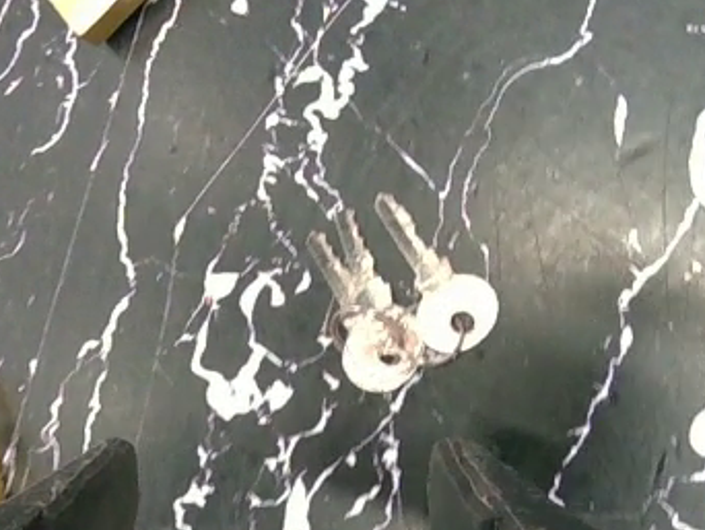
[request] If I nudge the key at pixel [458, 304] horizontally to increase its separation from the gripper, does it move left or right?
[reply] right
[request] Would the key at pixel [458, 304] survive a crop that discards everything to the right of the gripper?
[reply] no
